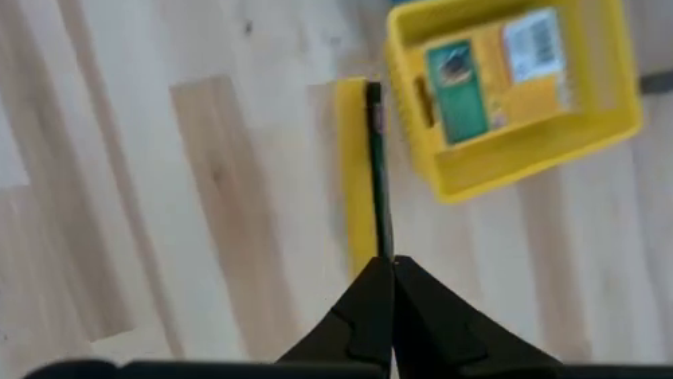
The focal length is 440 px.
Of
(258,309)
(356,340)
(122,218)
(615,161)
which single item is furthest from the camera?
(615,161)

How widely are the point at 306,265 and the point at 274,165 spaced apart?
2.75 inches

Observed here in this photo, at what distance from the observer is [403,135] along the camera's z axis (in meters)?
0.302

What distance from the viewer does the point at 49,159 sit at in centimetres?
25.3

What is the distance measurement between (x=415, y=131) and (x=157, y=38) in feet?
0.532

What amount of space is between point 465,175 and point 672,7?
0.806ft

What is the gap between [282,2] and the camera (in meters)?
0.276

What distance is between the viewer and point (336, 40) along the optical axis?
286 millimetres

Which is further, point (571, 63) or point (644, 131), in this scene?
point (644, 131)

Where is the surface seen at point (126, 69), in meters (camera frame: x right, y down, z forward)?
(-0.123, -0.070, 0.259)

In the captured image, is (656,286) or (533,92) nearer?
(533,92)

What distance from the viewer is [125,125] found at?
26.1 centimetres

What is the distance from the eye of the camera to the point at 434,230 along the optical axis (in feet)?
1.028

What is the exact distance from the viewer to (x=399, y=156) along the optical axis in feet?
0.992

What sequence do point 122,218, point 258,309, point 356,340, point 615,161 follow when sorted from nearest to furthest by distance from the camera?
1. point 356,340
2. point 122,218
3. point 258,309
4. point 615,161

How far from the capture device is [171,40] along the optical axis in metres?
0.263

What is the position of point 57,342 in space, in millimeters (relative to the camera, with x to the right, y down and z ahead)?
(-167, 92, 261)

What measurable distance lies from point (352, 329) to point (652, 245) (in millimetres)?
399

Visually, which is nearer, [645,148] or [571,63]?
[571,63]

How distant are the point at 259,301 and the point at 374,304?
0.226 m

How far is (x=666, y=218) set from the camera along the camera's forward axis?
36.2 cm

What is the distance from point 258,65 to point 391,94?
0.295 ft

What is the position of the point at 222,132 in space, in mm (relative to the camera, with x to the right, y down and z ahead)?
(-71, -35, 274)
